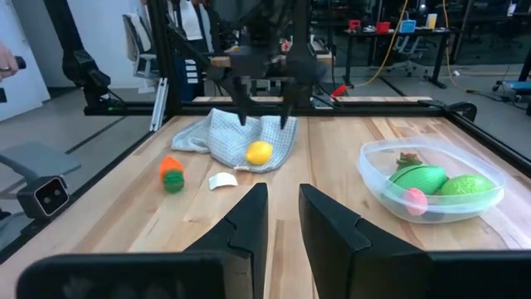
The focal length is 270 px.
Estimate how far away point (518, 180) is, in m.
0.431
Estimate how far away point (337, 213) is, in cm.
7.8
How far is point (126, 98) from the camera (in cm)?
85.4
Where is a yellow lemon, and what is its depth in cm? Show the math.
Position in the image: (259, 154)
Endpoints: (246, 153), (271, 153)
Apparent size = 271 - 246 = 25 px
Actual size: about 4.5 cm
Distance = focal length * actual size / apparent size = 270 * 4.5 / 25 = 48.6 cm
